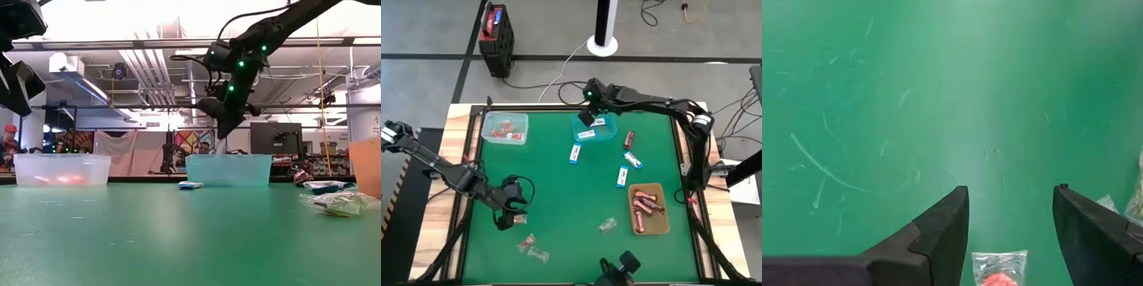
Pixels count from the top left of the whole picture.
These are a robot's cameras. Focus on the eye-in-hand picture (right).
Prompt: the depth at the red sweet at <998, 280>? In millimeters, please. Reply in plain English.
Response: I'd estimate 183 mm.

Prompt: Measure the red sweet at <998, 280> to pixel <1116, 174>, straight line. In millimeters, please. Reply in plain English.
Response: It comes to 134 mm.

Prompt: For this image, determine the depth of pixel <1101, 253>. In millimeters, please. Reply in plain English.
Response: 65 mm.

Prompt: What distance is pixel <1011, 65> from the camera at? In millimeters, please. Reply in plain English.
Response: Maybe 252 mm.

